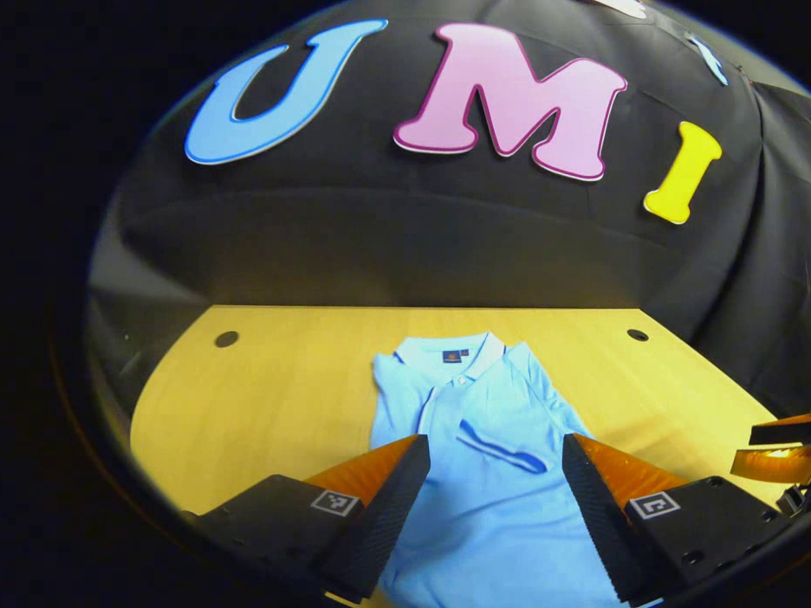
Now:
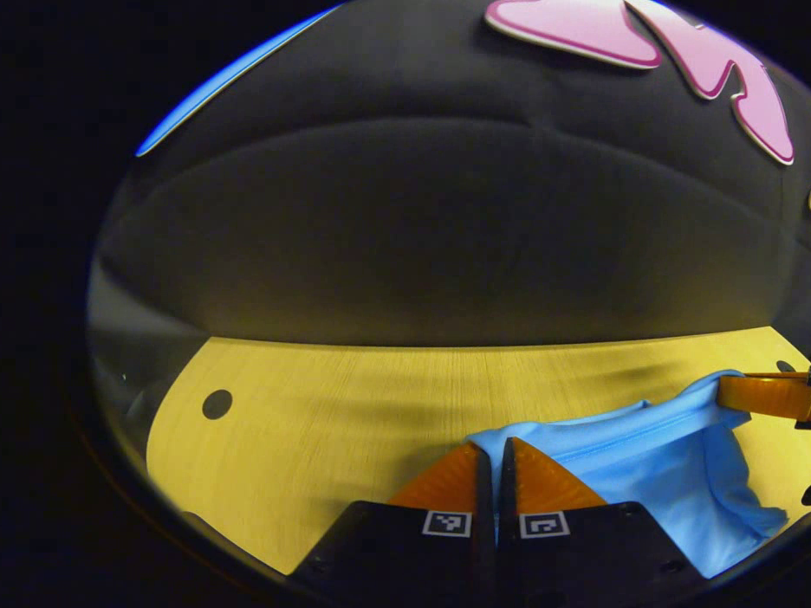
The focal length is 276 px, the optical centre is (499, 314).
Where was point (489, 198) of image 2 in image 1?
[393, 228]
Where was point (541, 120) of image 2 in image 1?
[412, 197]
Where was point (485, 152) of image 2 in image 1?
[391, 211]
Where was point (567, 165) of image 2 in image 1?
[423, 214]
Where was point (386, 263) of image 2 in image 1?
[350, 255]
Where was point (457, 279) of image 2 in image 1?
[380, 263]
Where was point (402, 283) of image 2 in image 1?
[356, 264]
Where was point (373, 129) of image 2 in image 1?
[350, 200]
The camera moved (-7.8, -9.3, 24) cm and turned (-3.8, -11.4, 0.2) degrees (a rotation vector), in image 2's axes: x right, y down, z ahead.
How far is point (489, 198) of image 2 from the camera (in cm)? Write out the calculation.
Match in image 1: (393, 228)
Lens distortion: too large to triangulate
Estimated depth ≈ 15.3 cm
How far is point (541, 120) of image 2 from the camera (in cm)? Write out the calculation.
Match in image 1: (412, 197)
Lens distortion: too large to triangulate
Estimated depth ≈ 11.6 cm
